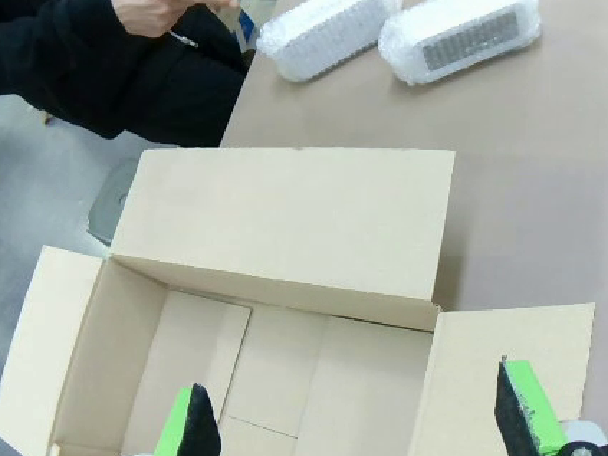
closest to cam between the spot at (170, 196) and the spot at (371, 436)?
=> the spot at (371, 436)
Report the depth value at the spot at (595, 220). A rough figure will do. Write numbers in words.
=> seventeen inches
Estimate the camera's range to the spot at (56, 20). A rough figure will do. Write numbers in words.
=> twenty-one inches
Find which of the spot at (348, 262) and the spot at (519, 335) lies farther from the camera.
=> the spot at (348, 262)
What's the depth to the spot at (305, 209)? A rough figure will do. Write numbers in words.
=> seventeen inches
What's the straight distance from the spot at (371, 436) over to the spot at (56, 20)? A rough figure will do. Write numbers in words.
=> twenty-two inches
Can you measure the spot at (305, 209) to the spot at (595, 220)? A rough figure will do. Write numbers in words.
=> ten inches
